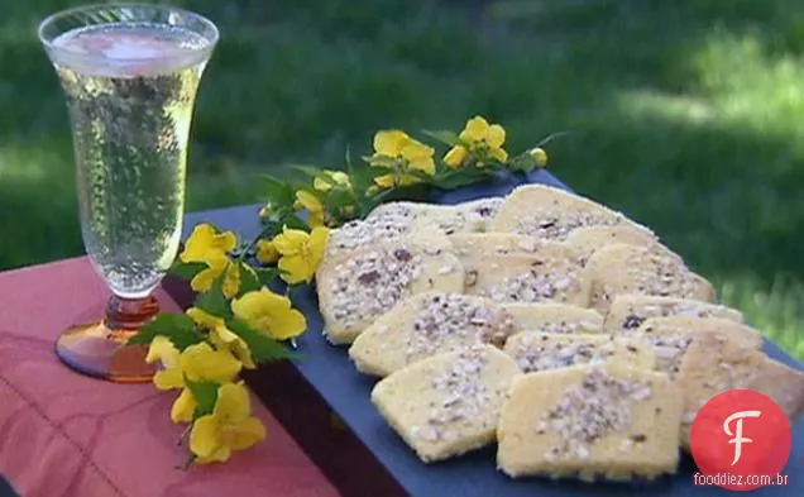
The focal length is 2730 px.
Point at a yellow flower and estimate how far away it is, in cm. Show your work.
Pixel: (225, 426)
Edge pixels: (199, 462), (248, 392)
Apparent size = sqrt((248 - 199)**2 + (462 - 392)**2) = 85 px
Real size ~ 3.4 cm
Distance = focal length * real size / apparent size = 2730 * 3.4 / 85 = 109.2 cm
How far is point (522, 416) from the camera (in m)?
1.052
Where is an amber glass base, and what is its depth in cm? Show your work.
Pixel: (110, 343)
Edge pixels: (70, 367), (158, 311)
Apparent size = sqrt((158 - 70)**2 + (367 - 311)**2) = 104 px
Real size ~ 4.6 cm
Distance = focal length * real size / apparent size = 2730 * 4.6 / 104 = 120.7 cm
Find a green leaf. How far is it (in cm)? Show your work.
Pixel: (170, 330)
Edge pixels: (129, 339), (200, 334)
Apparent size = sqrt((200 - 129)**2 + (339 - 334)**2) = 71 px
Real size ~ 2.9 cm
Distance = focal length * real size / apparent size = 2730 * 2.9 / 71 = 111.5 cm
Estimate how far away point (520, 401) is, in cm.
105.8
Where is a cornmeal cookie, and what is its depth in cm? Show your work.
Pixel: (590, 424)
Edge pixels: (497, 429), (679, 420)
Apparent size = sqrt((679 - 497)**2 + (429 - 420)**2) = 182 px
Real size ~ 7.0 cm
Distance = focal length * real size / apparent size = 2730 * 7.0 / 182 = 105.0 cm
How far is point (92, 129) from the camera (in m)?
1.155
